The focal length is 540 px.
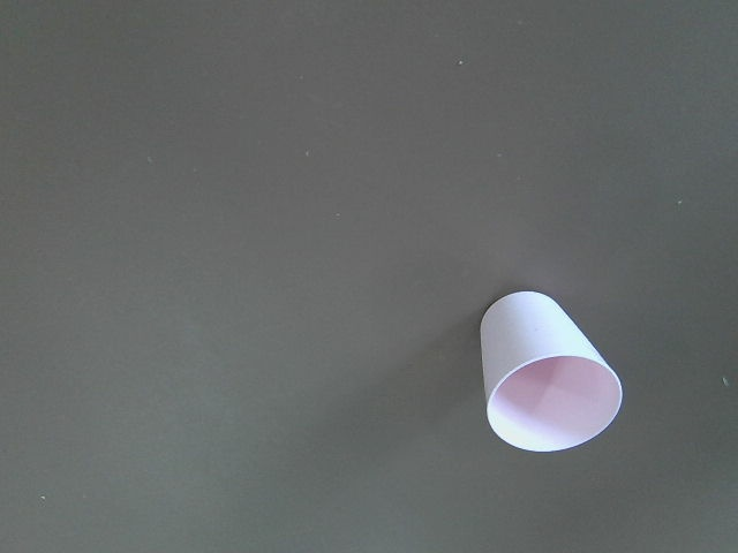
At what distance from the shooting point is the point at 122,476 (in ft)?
1.527

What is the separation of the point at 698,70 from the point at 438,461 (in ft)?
1.106

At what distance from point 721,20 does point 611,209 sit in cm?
11.4

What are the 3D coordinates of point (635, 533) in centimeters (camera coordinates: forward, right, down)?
(50.5, 25.2, 24.1)

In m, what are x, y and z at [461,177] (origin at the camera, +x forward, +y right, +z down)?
(0.329, 0.057, -0.062)

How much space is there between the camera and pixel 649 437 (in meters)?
0.440

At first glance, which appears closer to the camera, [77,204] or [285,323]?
[77,204]

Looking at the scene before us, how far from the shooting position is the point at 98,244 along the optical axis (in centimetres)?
35.2

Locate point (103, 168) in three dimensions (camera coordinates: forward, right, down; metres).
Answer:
(0.325, -0.162, -0.067)

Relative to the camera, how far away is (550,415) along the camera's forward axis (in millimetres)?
355

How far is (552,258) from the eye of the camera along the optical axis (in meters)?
0.357

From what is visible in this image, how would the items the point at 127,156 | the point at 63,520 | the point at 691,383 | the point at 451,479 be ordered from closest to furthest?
1. the point at 127,156
2. the point at 691,383
3. the point at 451,479
4. the point at 63,520

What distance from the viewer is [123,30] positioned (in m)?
0.287

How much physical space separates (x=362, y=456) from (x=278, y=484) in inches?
3.20

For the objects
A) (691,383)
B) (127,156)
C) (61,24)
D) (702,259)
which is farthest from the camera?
(691,383)

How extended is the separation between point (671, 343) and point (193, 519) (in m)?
0.434

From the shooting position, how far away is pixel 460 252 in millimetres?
355

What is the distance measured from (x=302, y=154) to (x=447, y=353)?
0.179 m

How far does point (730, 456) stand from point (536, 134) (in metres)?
0.342

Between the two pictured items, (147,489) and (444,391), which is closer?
(444,391)

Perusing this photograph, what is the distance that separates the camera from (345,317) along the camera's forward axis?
381 mm

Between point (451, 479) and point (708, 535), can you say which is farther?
point (708, 535)

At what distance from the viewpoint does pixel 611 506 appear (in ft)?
1.587
